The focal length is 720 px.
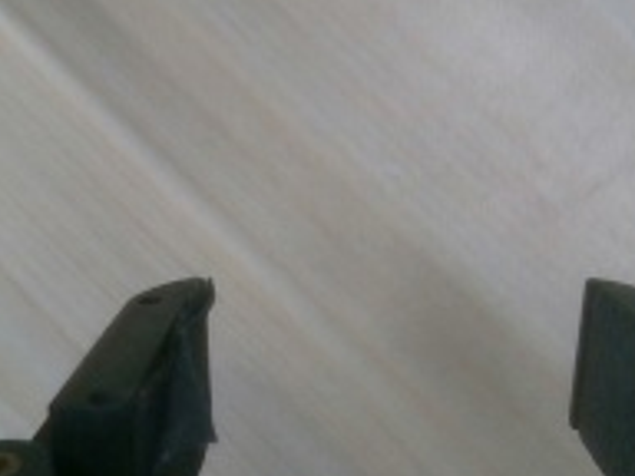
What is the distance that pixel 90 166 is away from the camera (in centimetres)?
14.6

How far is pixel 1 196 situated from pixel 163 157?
3.7 centimetres

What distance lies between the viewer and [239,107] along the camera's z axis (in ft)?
0.463

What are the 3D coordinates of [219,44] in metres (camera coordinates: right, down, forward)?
(-0.019, -0.037, 0.142)

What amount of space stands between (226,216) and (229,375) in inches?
1.24

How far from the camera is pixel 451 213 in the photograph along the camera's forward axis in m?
0.137

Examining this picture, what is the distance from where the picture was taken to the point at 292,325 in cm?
14.0

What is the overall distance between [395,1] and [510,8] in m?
0.021

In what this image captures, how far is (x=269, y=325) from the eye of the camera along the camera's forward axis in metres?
0.141

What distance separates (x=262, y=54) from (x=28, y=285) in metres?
0.067

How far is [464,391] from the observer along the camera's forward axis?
0.448 feet

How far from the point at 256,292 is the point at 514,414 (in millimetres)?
55

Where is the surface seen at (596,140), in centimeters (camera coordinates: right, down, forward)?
(5.2, -1.8, 13.4)

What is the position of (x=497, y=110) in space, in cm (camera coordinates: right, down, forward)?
(3.4, -2.4, 13.6)

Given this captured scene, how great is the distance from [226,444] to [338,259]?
44 mm

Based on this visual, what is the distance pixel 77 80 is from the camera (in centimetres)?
14.6

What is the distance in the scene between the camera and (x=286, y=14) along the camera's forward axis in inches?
5.50

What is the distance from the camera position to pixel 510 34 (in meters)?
0.136
